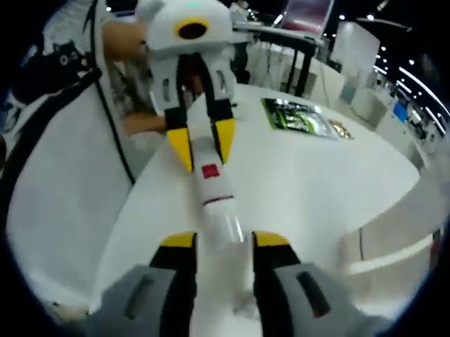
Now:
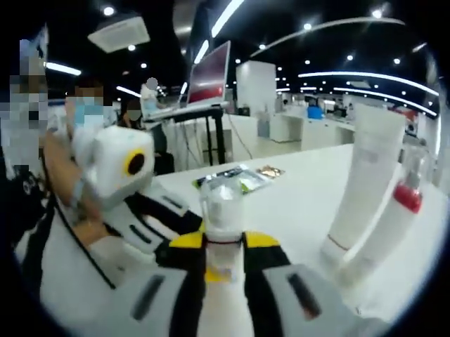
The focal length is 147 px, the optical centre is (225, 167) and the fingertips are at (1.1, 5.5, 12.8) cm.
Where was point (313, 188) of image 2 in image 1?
[370, 173]
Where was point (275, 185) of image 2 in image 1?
[340, 144]
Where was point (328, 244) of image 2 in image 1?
[353, 239]
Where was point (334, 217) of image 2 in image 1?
[377, 214]
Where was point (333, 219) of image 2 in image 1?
[376, 216]
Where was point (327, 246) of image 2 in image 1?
[351, 239]
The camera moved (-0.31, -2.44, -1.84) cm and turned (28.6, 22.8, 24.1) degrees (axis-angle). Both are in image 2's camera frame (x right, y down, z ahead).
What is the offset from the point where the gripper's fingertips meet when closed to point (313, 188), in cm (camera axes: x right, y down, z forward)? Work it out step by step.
Match in image 1: (370, 173)
Lens distortion: too large to triangulate
Estimated depth: about 29.6 cm
Right of the camera: about 20.4 cm
Down from the camera: about 4.9 cm
From the fingertips = (right, down, depth) - fingertips = (20.4, 4.9, 29.6) - (1.1, 5.5, 12.8) = (19.3, -0.6, 16.8) cm
If I closed now, would that point be between the fingertips? no
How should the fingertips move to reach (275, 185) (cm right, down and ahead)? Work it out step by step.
Match in image 1: (340, 144)
Lens distortion: too large to triangulate
Estimated depth: about 32.3 cm
Right of the camera: about 11.5 cm
Down from the camera: about 4.2 cm
From the fingertips = (right, down, depth) - fingertips = (11.5, 4.2, 32.3) - (1.1, 5.5, 12.8) = (10.4, -1.3, 19.5) cm
If I closed now, would that point be between the fingertips? no
